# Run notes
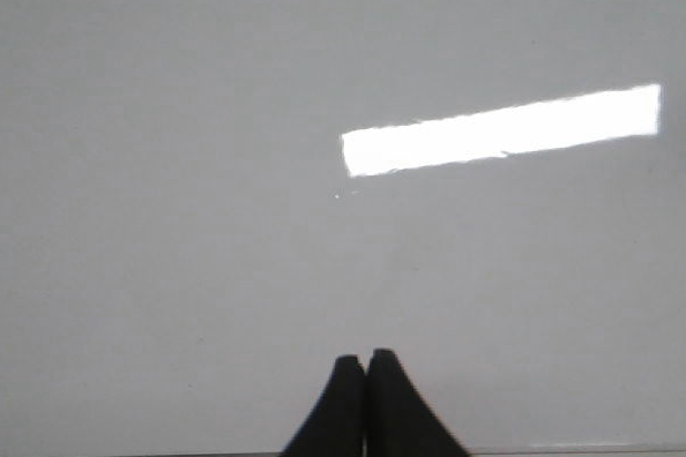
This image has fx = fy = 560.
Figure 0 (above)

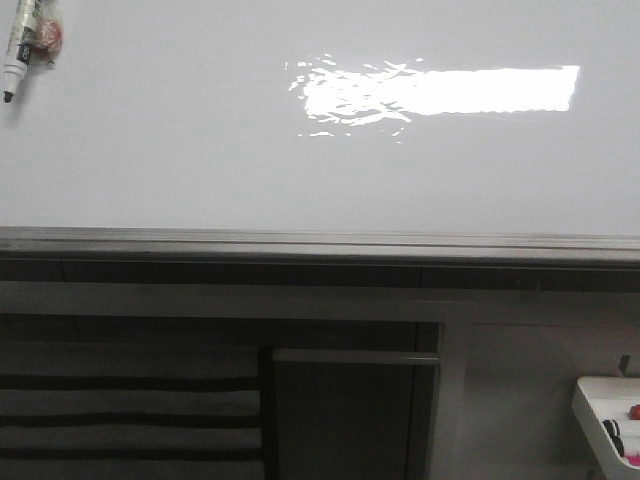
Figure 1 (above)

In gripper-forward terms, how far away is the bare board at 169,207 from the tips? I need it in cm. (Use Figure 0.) Approx. 21 cm
